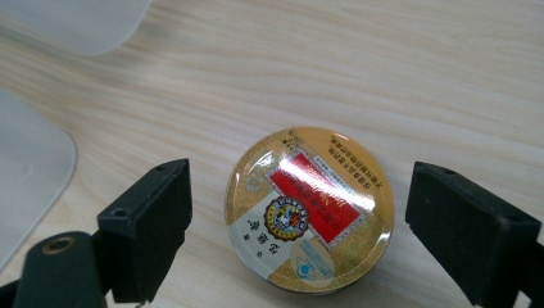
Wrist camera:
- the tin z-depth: 11.3 cm.
